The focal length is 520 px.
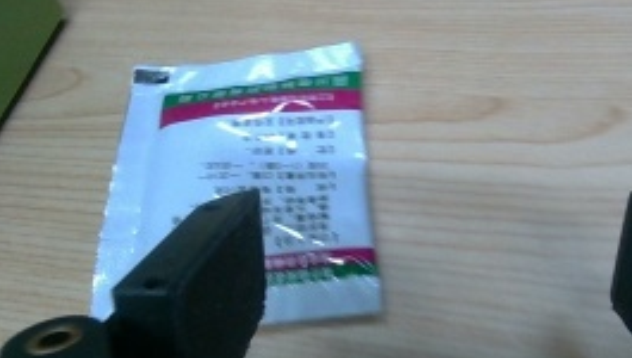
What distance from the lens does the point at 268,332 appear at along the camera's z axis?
12.4cm

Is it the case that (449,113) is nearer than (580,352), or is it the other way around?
(580,352)

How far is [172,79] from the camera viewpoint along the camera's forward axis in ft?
0.576

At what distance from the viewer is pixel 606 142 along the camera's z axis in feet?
0.444

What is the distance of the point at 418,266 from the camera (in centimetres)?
12.6

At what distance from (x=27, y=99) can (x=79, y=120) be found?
0.023m

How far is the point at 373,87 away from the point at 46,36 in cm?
11.5

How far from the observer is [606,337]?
4.24 inches

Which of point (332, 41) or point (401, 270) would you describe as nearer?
point (401, 270)

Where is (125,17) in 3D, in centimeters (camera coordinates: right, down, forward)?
(-6.7, -5.8, 20.0)

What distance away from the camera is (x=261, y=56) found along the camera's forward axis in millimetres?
173

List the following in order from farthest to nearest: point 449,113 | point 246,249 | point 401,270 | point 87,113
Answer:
point 87,113 → point 449,113 → point 401,270 → point 246,249

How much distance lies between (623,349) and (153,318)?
99mm

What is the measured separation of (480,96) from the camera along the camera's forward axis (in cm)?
15.2

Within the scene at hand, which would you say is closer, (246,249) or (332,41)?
(246,249)

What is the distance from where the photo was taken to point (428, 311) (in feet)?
0.390

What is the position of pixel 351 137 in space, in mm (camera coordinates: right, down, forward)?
(11, -12, 148)

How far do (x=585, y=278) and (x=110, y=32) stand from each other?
17.5 centimetres

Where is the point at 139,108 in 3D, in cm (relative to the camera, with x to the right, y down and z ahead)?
(-5.4, -2.2, 17.2)

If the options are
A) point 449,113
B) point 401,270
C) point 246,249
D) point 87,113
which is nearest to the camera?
point 246,249

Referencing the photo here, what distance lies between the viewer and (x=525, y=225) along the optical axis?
0.415ft

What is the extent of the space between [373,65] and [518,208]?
6.7cm

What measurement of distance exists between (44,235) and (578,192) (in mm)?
144
